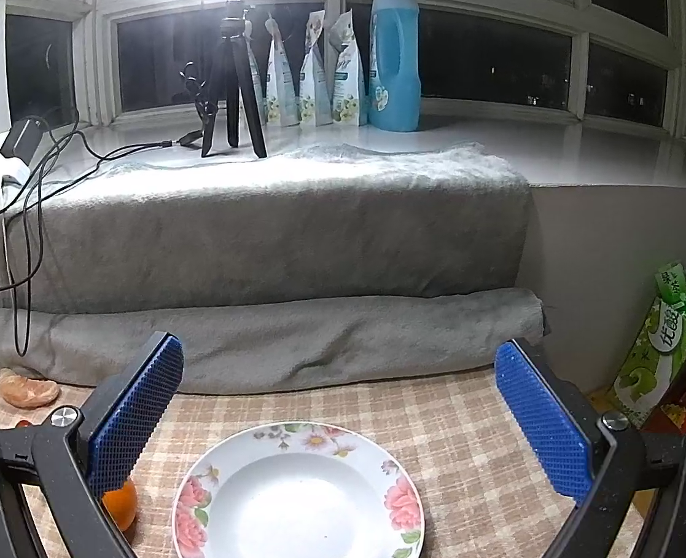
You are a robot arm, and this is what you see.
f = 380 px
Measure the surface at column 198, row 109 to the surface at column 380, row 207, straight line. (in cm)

Approx. 26.6 cm.

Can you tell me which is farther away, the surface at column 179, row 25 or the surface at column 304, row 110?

The surface at column 179, row 25.

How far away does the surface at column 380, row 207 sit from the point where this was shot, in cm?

Approx. 35.0 cm.

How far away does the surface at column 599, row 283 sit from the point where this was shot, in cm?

Approx. 45.7 cm.

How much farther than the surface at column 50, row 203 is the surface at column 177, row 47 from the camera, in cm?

Approx. 56.7 cm.

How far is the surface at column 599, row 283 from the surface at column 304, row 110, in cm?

Approx. 58.9 cm.

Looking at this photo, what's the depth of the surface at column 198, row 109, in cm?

Approx. 41.4 cm.

